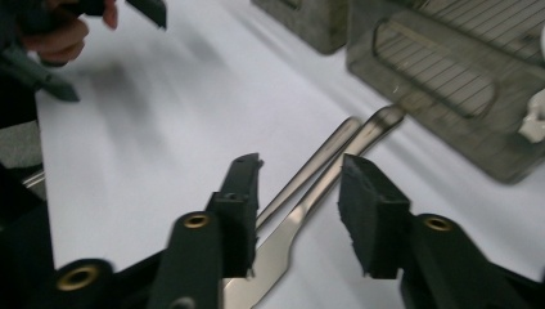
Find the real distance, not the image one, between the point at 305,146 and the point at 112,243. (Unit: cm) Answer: About 15.2 cm, straight-line.
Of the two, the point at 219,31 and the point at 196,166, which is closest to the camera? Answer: The point at 196,166 is in front.
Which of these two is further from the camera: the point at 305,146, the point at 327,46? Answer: The point at 327,46, it's more distant.
